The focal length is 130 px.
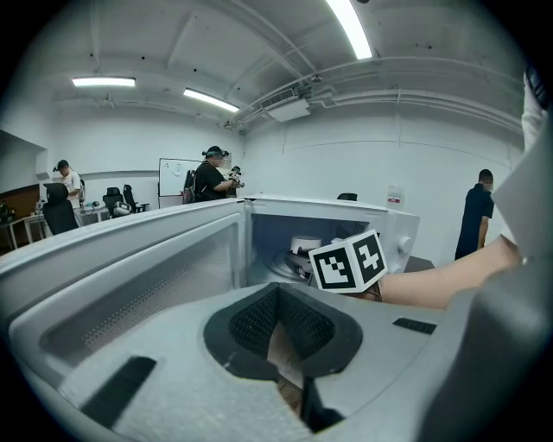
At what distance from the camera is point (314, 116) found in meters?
2.525

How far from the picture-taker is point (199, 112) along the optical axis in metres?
2.502

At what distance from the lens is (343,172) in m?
2.322

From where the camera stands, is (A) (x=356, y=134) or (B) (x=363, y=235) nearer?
(B) (x=363, y=235)

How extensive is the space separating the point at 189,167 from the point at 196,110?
5.238 feet

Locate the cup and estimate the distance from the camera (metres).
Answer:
[303, 244], 0.332 metres

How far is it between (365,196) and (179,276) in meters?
2.671

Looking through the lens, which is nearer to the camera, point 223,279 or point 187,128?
point 223,279

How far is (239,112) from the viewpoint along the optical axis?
2.765 m

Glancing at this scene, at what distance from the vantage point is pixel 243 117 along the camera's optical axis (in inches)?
124.68

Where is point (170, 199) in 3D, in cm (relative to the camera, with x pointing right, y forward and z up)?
(-252.6, 258.6, 47.0)

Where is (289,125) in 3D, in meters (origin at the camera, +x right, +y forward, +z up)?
(0.315, 2.987, 2.473)

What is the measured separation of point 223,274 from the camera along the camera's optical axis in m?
0.223

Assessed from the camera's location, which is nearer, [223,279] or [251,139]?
[223,279]

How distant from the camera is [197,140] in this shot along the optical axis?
296.1 centimetres

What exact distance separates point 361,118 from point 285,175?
2.132 meters

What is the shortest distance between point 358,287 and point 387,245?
8.38 inches

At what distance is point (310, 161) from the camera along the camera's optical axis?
2751 mm
